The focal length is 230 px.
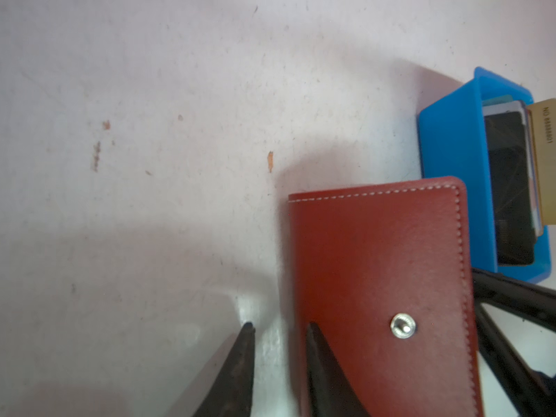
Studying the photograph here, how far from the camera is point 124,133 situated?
0.285 ft

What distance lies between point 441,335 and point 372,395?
0.036 meters

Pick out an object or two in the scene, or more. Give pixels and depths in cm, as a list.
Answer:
- gold card [552, 162]: 16.6 cm
- silver snap stud [404, 327]: 9.1 cm
- card holder [378, 270]: 9.4 cm

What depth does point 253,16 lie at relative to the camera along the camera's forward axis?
0.113 metres

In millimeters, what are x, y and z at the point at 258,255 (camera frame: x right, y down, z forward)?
(-9, 20, 108)

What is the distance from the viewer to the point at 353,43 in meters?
0.144

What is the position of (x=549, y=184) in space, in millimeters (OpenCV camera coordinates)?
(198, -17, 167)

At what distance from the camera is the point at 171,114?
0.094m

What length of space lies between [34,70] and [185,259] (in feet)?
0.251

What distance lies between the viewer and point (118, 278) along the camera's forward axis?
85mm

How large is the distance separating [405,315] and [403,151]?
111mm

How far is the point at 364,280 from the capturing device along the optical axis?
0.312 ft

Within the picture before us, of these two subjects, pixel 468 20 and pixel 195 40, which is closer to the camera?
pixel 195 40

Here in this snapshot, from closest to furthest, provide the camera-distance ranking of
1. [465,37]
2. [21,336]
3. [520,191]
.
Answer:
[21,336] → [520,191] → [465,37]

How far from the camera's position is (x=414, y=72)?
6.81 inches

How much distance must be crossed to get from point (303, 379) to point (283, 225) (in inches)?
2.53

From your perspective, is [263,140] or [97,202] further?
[263,140]

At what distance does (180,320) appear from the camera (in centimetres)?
9.3
